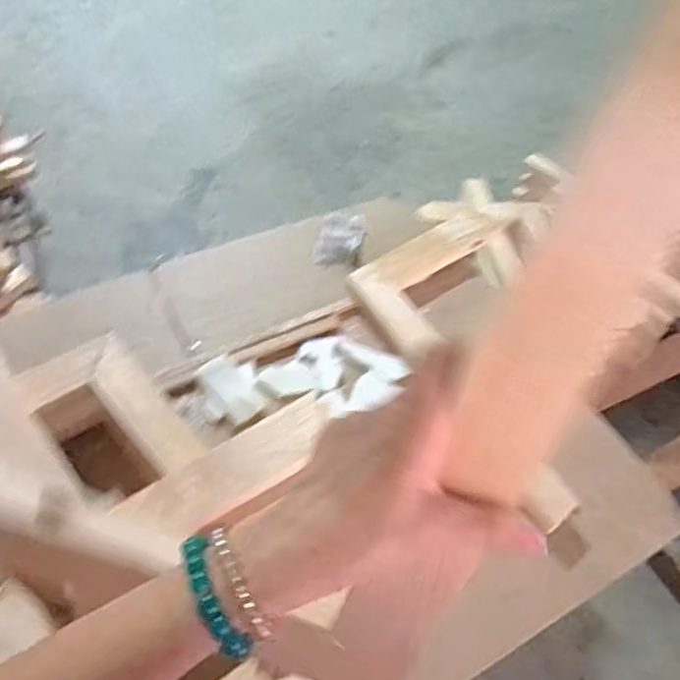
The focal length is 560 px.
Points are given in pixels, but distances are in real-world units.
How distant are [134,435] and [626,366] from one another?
1191 mm

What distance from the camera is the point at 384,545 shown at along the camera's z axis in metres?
0.246

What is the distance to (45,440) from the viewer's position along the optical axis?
2.027 feet

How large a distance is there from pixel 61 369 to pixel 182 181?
151.6 centimetres

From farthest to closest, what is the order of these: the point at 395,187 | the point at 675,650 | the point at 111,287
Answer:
the point at 395,187
the point at 675,650
the point at 111,287

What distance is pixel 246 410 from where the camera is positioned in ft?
2.443

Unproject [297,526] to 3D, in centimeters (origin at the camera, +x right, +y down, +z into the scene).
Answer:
(-1.9, 8.3, 24.9)

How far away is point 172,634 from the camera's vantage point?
234mm

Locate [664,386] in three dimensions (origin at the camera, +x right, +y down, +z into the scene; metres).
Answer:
(0.875, 0.126, 1.506)

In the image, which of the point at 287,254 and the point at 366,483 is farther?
the point at 287,254

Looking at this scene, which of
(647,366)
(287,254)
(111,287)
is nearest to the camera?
(111,287)

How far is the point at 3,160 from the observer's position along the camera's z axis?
174.3cm

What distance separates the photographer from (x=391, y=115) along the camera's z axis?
2373mm

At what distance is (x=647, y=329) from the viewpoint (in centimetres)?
136.2

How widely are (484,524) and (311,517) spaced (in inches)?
3.17

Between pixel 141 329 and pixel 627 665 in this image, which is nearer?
pixel 141 329

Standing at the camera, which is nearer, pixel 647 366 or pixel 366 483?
pixel 366 483

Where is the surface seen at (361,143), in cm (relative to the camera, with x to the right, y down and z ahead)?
(8.6, -79.3, 226.3)

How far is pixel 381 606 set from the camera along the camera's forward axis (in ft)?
1.023

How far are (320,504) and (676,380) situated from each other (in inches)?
60.89

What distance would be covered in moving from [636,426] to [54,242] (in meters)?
1.815

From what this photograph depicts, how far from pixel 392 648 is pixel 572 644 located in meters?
1.081

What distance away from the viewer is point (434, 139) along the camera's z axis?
95.22 inches
